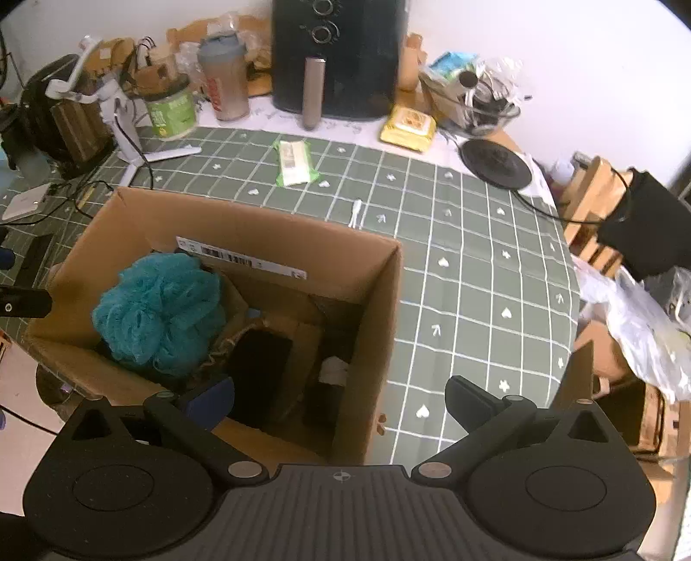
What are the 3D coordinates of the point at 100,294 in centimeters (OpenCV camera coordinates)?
(-21.9, -0.6, 23.7)

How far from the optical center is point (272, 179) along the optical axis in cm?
47.0

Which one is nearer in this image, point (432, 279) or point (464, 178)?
point (432, 279)

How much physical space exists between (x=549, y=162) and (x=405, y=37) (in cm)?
61.6

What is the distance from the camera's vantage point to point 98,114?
447 mm

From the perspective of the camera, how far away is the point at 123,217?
245 millimetres

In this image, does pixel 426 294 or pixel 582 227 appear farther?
pixel 582 227

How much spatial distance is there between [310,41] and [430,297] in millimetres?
458

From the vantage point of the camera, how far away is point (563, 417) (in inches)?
2.75

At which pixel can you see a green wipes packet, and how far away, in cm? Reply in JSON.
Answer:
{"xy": [294, 162], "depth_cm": 46.2}

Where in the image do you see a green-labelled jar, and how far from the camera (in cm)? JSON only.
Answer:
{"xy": [171, 110], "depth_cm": 46.8}

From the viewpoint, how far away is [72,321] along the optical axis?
20.6 cm

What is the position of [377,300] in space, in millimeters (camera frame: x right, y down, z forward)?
(26, 0, 232)

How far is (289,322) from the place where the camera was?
0.34 meters

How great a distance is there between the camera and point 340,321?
1.009ft

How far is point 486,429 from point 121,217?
0.31m

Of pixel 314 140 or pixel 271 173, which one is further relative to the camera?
pixel 314 140

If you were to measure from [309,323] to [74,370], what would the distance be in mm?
233

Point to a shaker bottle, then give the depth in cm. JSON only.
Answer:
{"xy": [225, 78], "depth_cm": 45.2}

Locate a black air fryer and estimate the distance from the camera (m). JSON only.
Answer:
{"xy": [341, 56], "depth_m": 0.436}

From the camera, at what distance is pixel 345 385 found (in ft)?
0.89
